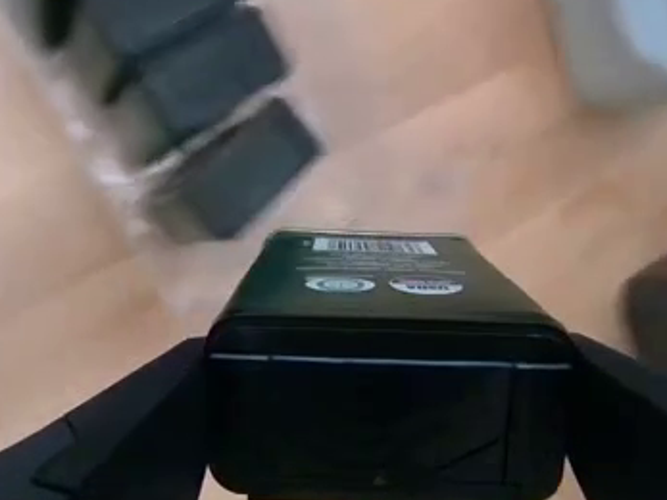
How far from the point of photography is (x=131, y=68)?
0.22 meters

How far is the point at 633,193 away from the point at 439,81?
18.1 centimetres

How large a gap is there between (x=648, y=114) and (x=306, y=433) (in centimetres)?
45.7

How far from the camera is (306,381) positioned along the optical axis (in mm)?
90

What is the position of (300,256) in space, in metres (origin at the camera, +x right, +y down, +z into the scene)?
(-0.007, 0.001, 0.132)

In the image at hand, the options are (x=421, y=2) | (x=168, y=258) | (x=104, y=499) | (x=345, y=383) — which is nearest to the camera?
(x=104, y=499)

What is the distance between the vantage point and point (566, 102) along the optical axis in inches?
16.82

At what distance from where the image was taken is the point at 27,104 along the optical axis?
28.0 centimetres

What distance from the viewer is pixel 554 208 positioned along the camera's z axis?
1.384ft

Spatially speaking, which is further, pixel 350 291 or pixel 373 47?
pixel 373 47

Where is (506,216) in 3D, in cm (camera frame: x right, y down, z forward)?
(11.1, -2.1, 40.4)

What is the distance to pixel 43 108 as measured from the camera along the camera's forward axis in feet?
0.93

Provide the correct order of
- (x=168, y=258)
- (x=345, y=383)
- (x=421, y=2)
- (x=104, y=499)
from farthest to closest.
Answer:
1. (x=421, y=2)
2. (x=168, y=258)
3. (x=345, y=383)
4. (x=104, y=499)

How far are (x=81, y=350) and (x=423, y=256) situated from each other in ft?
0.70

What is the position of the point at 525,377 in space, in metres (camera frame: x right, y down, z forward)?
(0.028, 0.018, 0.090)

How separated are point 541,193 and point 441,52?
115 mm

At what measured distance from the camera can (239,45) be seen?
0.769ft

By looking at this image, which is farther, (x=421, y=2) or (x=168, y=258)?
(x=421, y=2)

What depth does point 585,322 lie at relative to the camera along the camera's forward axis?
17.12 inches

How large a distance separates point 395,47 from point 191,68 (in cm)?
17.4

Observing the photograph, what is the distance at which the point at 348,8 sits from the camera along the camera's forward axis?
13.92 inches

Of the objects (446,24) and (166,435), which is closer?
(166,435)

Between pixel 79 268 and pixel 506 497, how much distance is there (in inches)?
9.69
